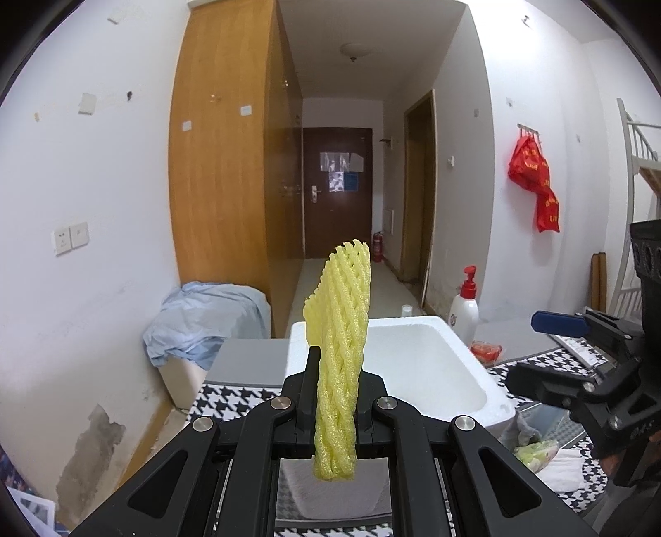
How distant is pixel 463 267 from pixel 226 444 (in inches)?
70.90

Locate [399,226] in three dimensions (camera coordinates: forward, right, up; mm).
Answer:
(2975, 816, 735)

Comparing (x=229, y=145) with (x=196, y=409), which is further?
(x=229, y=145)

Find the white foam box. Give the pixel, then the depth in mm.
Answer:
(491,396), 163 mm

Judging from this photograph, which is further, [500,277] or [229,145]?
[500,277]

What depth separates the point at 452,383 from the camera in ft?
0.727

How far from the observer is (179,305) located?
1.188 meters

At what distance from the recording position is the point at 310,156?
3412mm

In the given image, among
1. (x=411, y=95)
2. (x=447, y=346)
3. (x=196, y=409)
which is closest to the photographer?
(x=447, y=346)

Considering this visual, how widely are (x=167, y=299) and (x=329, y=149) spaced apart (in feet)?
10.368

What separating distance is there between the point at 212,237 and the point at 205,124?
66.2 centimetres

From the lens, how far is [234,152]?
3.721 feet

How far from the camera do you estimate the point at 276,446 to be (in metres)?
0.064

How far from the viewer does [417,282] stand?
113.04 inches

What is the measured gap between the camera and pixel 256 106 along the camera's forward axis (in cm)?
104.6

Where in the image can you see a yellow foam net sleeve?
(340, 330)

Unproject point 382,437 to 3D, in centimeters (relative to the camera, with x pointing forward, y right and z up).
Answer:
(6.8, 1.6, -4.7)

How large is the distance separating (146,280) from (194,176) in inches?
24.40

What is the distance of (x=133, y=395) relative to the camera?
0.821 meters

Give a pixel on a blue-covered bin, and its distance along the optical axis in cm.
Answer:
(206, 322), 105.3 cm
